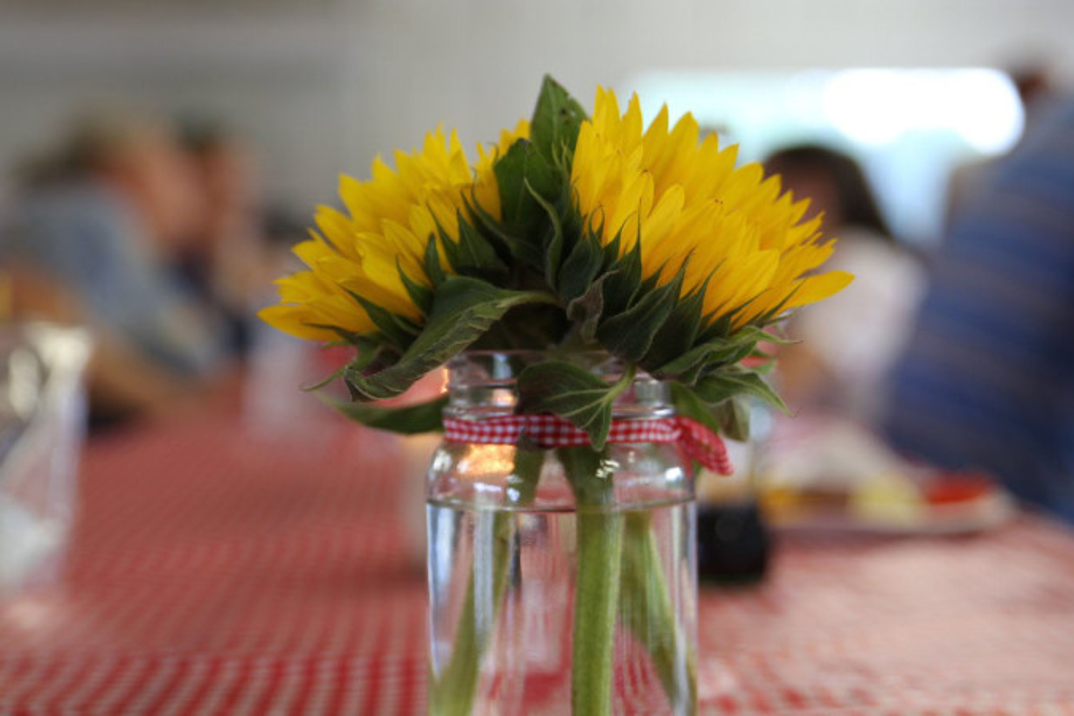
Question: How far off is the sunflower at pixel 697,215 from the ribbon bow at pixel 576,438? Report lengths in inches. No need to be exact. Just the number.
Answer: 3

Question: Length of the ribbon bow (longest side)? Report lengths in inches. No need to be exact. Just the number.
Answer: 4

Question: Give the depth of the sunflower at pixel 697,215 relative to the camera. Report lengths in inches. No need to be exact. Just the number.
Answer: 23

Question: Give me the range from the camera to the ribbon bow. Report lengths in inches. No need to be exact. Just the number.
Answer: 24

